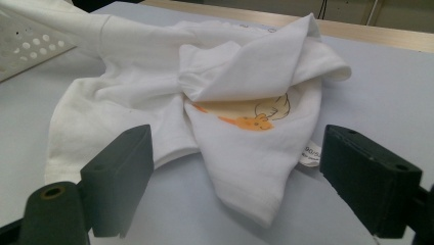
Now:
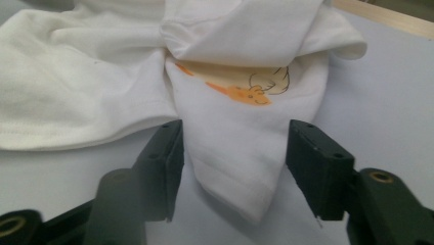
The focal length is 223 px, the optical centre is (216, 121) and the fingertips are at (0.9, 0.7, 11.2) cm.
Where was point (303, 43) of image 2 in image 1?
[294, 74]
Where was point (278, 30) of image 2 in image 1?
[272, 67]
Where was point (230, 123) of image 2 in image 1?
[241, 147]
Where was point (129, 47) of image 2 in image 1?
[155, 96]
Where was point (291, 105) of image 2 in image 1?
[290, 127]
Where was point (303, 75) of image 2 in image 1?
[300, 99]
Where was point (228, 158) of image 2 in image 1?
[241, 176]
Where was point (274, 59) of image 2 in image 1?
[272, 91]
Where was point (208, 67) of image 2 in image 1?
[219, 104]
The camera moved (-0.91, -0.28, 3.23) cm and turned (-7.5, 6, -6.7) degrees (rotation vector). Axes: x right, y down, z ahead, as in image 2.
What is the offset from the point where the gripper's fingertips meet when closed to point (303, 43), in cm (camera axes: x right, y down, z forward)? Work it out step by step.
Match in image 1: (294, 74)
Lens distortion: small
Corrected for the turn = (294, 74) rotated by (7.5, -6, 6.7) degrees = (277, 53)
Parallax in x = 277 - 303 = -26 px
Pixels from centre = 277 - 216 = 61 px
Depth = (focal length * move right - pixels from centre * move ahead) / parallax = (223 * (-0.91) - 61 * 3.23) / (-26) = (-202.93 - 197.03) / (-26) = -399.96 / (-26) = 15.4 cm
Right of the camera = (x - centre x) * depth / focal length = (303 - 216) * 15.4 / 223 = 6.0 cm
Down from the camera = (y - centre y) * depth / focal length = (43 - 121) * 15.4 / 223 = -5.4 cm
From the fingertips = (right, down, depth) - fingertips = (6.0, -5.4, 15.4) - (0.9, 0.7, 11.2) = (5.1, -6.1, 4.2) cm
Between the fingers? no
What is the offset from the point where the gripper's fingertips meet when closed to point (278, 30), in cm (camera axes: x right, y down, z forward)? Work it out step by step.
Match in image 1: (272, 67)
Lens distortion: small
Corrected for the turn = (272, 67) rotated by (7.5, -6, 6.7) degrees = (257, 42)
Parallax in x = 257 - 278 = -21 px
Pixels from centre = 257 - 216 = 41 px
Depth = (focal length * move right - pixels from centre * move ahead) / parallax = (223 * (-0.91) - 41 * 3.23) / (-21) = (-202.93 - 132.43) / (-21) = -335.36 / (-21) = 16.0 cm
Right of the camera ~ 4.5 cm
Down from the camera ~ -6.7 cm
From the fingertips = (right, down, depth) - fingertips = (4.5, -6.7, 16.0) - (0.9, 0.7, 11.2) = (3.6, -7.4, 4.8) cm
Between the fingers? no
